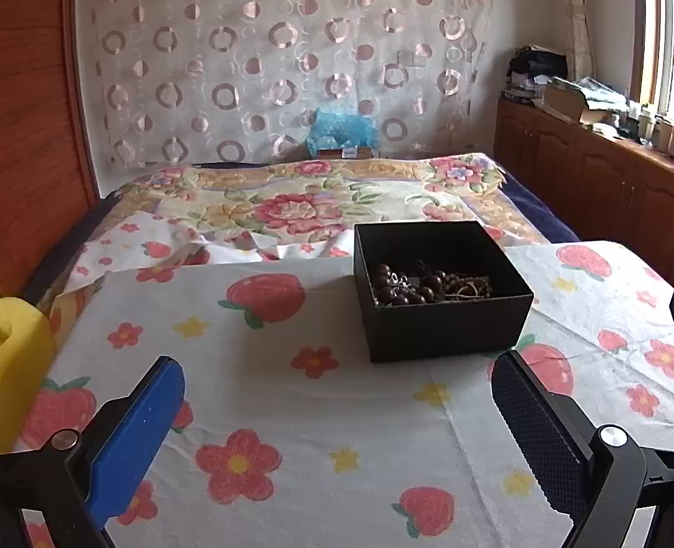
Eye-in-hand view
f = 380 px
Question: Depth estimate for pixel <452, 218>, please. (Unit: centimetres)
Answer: 112.1 centimetres.

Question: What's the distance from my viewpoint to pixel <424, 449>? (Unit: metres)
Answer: 0.228 metres.

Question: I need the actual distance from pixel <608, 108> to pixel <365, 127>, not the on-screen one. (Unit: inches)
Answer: 50.8 inches.

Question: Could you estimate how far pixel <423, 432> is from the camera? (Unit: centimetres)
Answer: 23.9 centimetres.

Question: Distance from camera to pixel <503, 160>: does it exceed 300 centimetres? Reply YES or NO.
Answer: NO.

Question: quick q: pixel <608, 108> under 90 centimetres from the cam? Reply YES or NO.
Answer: NO.

